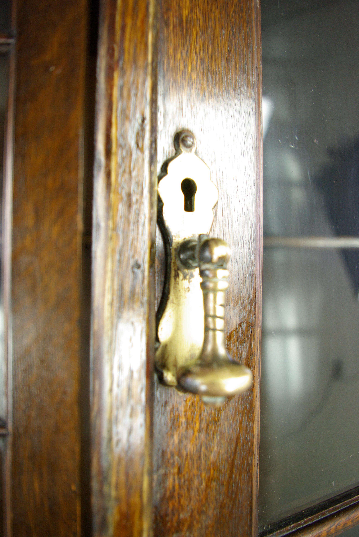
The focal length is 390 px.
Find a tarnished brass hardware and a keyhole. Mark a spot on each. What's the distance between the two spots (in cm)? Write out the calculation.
Tarnished brass hardware: at (194, 283), depth ~ 14.3 cm
Keyhole: at (189, 194), depth ~ 14.7 cm
Difference in the image plane ~ 3.3 cm
Depth difference = 14.7 - 14.3 = 0.4 cm
Distance = sqrt(difference in the image plane**2 + depth difference**2) = sqrt(3.3**2 + 0.4**2) = 3.3 cm
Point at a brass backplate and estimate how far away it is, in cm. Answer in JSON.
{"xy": [181, 277], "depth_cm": 14.1}
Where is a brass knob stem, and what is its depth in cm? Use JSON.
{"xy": [214, 350], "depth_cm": 12.2}
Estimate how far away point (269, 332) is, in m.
0.19
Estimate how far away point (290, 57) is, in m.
0.20
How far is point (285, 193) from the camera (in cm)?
19.9
